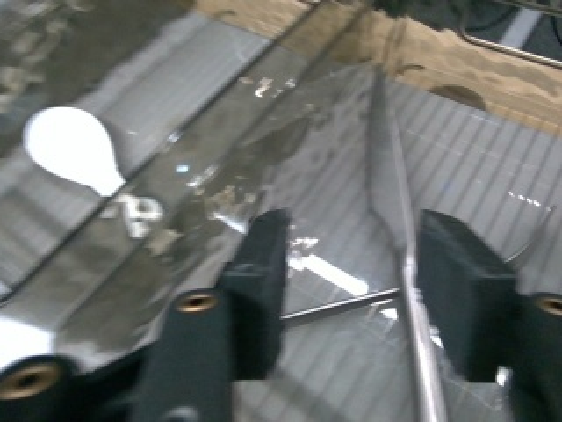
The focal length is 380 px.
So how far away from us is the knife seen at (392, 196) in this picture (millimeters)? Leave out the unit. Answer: 215
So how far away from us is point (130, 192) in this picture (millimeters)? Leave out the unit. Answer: 154
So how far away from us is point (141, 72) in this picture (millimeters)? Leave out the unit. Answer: 312
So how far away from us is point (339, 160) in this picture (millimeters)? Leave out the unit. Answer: 233
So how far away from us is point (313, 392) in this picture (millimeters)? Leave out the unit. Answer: 171
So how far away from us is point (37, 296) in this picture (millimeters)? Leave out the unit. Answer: 142
